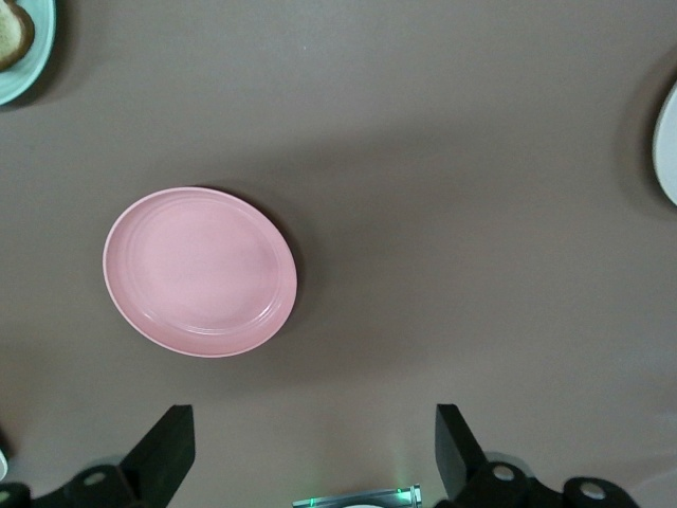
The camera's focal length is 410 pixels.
<question>Work out how far left or right the pink plate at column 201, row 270 is from the claw. Roughly is fine. Reply in plain English.</question>
<answer>Best guess: 0.14 m left.</answer>
<question>Would the hand remain short of the pink plate following a 0.4 m forward move along its axis?</question>
<answer>no</answer>
